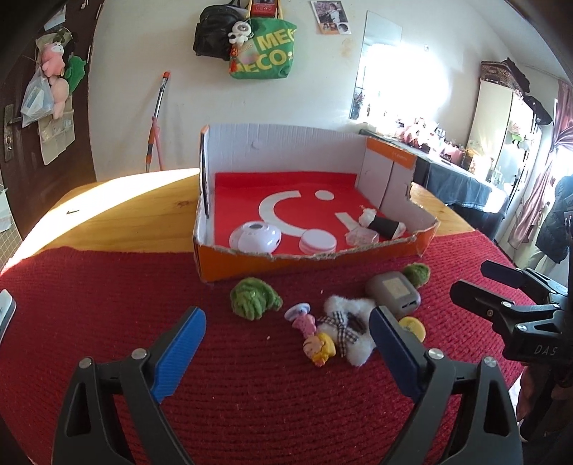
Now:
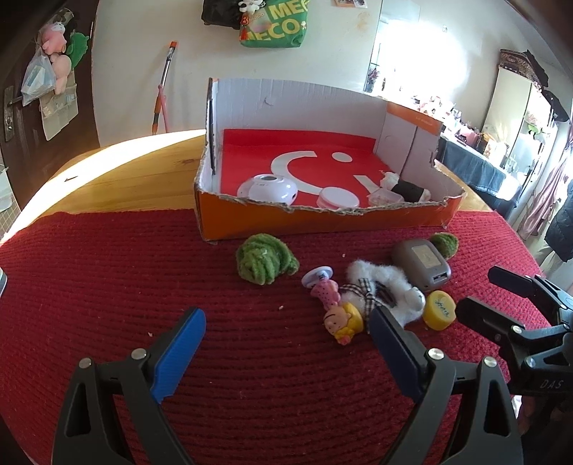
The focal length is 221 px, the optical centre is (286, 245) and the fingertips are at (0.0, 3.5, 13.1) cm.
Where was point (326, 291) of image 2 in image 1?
[304, 324]
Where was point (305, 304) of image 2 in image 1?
[288, 334]
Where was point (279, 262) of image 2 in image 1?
[265, 301]
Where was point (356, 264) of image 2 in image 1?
[331, 300]
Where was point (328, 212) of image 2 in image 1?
[305, 259]
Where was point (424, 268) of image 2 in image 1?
[393, 298]
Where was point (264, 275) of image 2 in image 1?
[253, 312]
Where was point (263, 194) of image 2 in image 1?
[251, 243]
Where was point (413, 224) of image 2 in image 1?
[388, 257]
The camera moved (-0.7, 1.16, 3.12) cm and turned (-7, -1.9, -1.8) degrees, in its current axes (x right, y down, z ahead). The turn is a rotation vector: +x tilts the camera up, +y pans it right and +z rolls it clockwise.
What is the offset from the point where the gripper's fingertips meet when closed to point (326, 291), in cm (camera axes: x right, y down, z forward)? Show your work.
In image 1: (304, 324)
Lens distortion: small
With the camera's turn undone = (304, 324) rotated by (7, 1.9, 1.8) degrees = (309, 295)
Shift in x = 309 - 326 = -17 px
Pixels from centre = 309 - 286 = 23 px
Depth = (focal length * move right - pixels from centre * move ahead) / shift = (221 * (-0.7) - 23 * 3.12) / (-17) = (-154.7 - 71.76) / (-17) = -226.46 / (-17) = 13.3 cm
Right of the camera = (x - centre x) * depth / focal length = (326 - 286) * 13.3 / 221 = 2.4 cm
Down from the camera = (y - centre y) * depth / focal length = (291 - 245) * 13.3 / 221 = 2.8 cm
Offset = (right, down, depth) - fingertips = (2.4, 2.8, 13.3) - (0.0, 3.5, 13.1) = (2.4, -0.7, 0.2) cm
Between the fingers? maybe
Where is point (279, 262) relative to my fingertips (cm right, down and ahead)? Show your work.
In image 1: (265, 301)
Lens distortion: too large to triangulate
Depth ≈ 13.7 cm
Right of the camera = (x - centre x) * depth / focal length = (279 - 286) * 13.7 / 221 = -0.4 cm
Down from the camera = (y - centre y) * depth / focal length = (262 - 245) * 13.7 / 221 = 1.1 cm
Offset = (right, down, depth) - fingertips = (-0.4, 1.1, 13.7) - (0.0, 3.5, 13.1) = (-0.4, -2.4, 0.6) cm
Between the fingers? no
